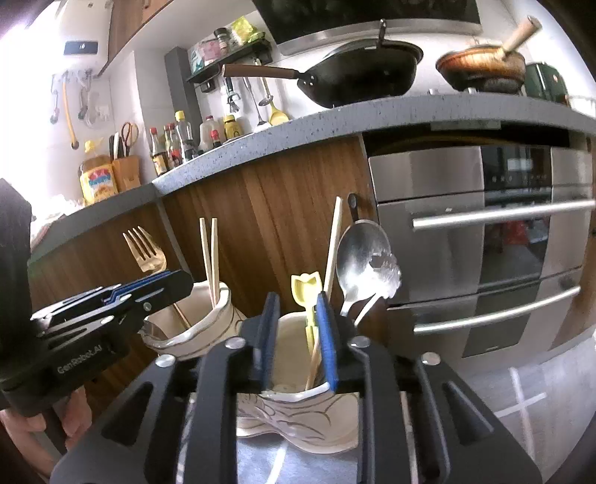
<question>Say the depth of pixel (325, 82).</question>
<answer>44.3 cm.</answer>
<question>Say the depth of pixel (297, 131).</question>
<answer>31.4 cm.</answer>
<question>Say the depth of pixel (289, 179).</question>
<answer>37.9 cm.</answer>
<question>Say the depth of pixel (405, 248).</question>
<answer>36.6 cm.</answer>
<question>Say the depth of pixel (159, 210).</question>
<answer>48.9 cm.</answer>
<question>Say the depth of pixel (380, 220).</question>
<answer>36.1 cm.</answer>
